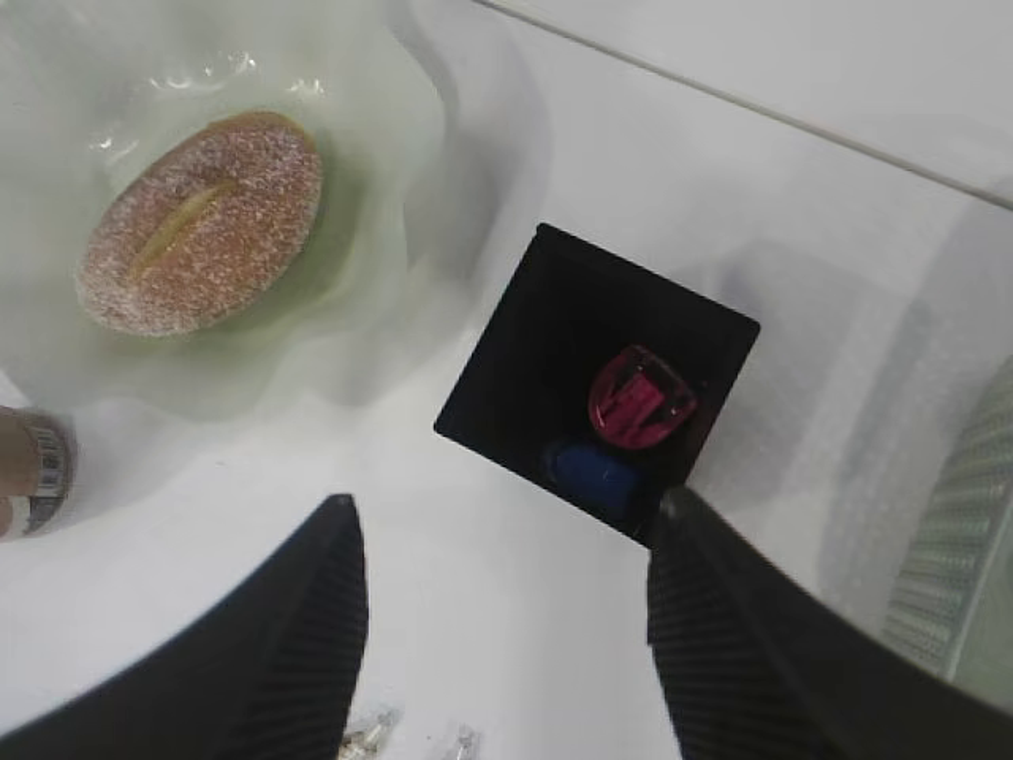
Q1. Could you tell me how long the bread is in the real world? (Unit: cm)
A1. 11.3 cm.

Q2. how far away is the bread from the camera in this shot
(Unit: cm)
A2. 29.9 cm.

